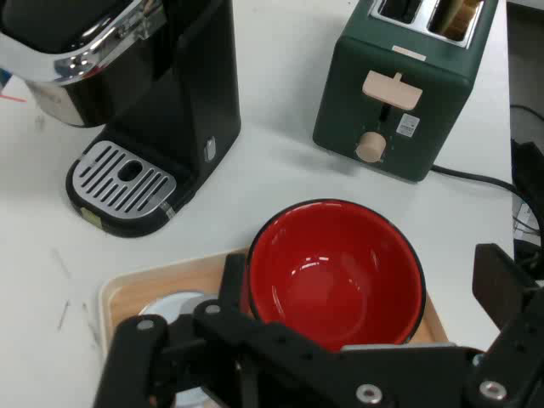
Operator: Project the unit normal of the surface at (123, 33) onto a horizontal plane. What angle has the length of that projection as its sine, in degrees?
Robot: ~84°
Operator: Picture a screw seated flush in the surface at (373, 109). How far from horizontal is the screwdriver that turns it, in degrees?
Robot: ~2°
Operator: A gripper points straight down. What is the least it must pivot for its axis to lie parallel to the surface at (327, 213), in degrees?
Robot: ~33°
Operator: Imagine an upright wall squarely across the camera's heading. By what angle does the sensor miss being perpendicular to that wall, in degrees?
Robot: ~32°
